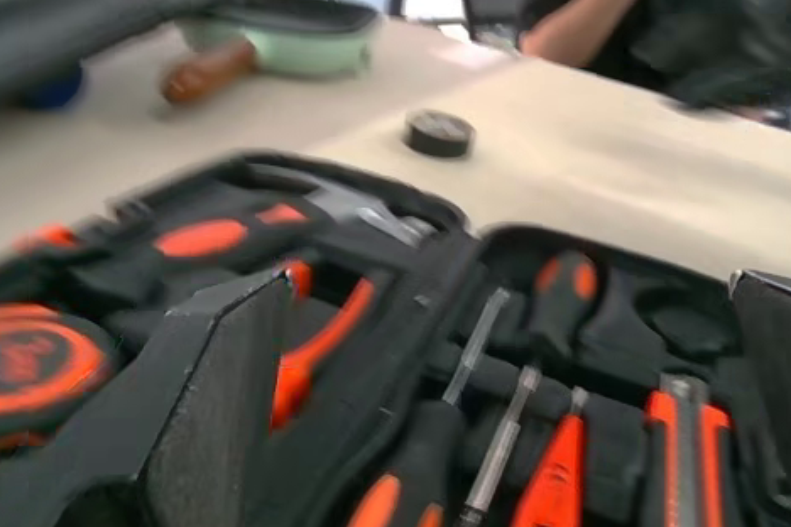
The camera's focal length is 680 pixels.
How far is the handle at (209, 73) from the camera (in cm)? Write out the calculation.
True span ~ 3.0 cm
Opposite edges: (199, 53), (218, 91)
Span in the image = sqrt((218 - 199)**2 + (91 - 53)**2) = 42 px
Distance from the camera = focal length * true span / span in the image = 680 * 3.0 / 42 = 48.6 cm
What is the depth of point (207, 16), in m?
0.56
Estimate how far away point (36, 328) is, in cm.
21.8
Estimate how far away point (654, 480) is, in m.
0.22
